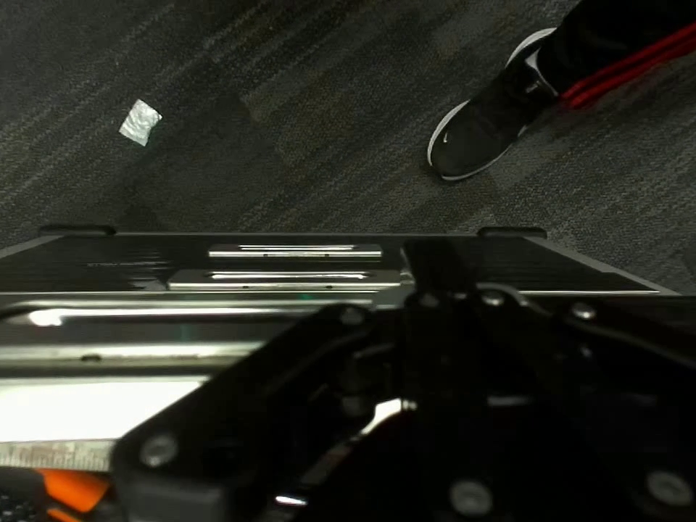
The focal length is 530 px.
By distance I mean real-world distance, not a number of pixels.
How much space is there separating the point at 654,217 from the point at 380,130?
536mm

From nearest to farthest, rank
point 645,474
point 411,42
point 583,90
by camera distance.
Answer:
point 645,474 < point 583,90 < point 411,42

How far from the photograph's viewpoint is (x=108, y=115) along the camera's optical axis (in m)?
0.892

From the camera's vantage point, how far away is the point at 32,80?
87.4 centimetres

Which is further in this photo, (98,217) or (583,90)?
(98,217)

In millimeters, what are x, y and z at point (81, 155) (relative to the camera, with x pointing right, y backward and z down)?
(-451, -904, -179)

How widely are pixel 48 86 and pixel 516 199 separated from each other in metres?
0.821

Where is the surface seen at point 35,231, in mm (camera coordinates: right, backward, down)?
(-542, -929, -51)

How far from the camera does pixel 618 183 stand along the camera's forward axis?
95.6 centimetres

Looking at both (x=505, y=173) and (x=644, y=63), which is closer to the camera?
(x=644, y=63)

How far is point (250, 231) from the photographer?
94.5 centimetres

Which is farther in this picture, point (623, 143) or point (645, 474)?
point (623, 143)

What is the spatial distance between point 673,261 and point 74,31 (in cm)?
113.2

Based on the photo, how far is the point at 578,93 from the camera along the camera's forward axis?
2.490 ft

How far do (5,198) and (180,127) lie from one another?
324 millimetres

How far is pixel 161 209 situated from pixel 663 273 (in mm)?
938

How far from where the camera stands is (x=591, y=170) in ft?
3.112

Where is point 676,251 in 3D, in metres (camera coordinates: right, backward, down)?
(0.623, -0.990, -0.019)

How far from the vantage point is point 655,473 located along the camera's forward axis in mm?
72

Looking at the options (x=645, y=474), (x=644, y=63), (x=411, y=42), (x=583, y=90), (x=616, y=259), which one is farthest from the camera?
(x=616, y=259)

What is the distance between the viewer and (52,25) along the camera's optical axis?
2.811 ft

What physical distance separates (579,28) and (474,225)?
0.368m

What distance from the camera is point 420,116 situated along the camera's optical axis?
35.98 inches
